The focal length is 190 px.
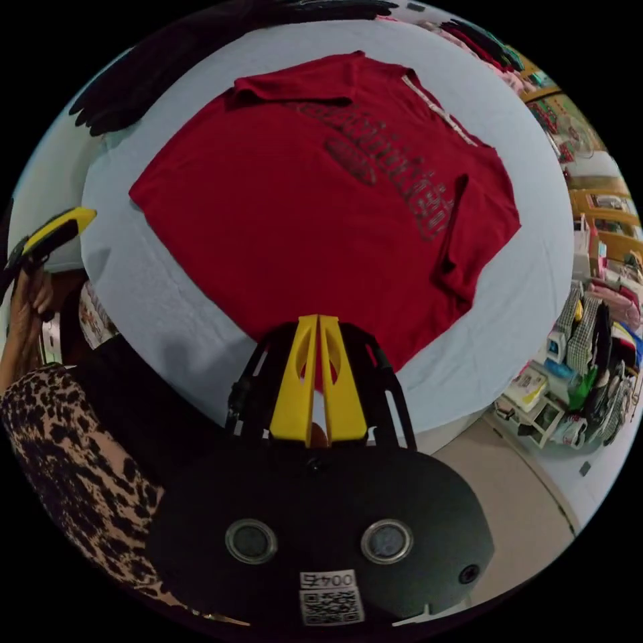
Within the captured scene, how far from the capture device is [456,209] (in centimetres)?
16.0

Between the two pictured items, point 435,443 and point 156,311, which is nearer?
point 156,311

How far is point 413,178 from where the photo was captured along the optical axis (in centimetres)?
15.1

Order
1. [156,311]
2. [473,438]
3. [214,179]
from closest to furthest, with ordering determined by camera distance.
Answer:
1. [214,179]
2. [156,311]
3. [473,438]

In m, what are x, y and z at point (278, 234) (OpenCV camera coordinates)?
(-0.043, -0.089, 0.168)

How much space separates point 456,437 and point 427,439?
383 mm

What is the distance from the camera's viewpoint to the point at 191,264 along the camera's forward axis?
170mm

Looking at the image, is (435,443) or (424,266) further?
(435,443)

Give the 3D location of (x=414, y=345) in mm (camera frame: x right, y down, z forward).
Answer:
(105, 21, 202)

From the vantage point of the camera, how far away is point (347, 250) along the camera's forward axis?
0.175m

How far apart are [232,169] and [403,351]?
278 millimetres

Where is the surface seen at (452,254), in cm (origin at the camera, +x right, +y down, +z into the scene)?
(14.6, -8.2, 17.4)

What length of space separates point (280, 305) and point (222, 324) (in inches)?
2.83

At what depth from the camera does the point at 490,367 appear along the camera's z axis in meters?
0.230

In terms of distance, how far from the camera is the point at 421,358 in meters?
0.215

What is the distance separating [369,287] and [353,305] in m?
0.025

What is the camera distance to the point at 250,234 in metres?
0.167

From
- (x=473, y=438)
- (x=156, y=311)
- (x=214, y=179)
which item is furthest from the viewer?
(x=473, y=438)

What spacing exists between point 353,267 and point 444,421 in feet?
0.956

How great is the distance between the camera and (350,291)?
0.186 m

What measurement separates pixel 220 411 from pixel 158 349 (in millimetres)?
123

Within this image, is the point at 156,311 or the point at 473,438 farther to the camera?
the point at 473,438

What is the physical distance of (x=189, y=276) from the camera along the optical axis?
174mm
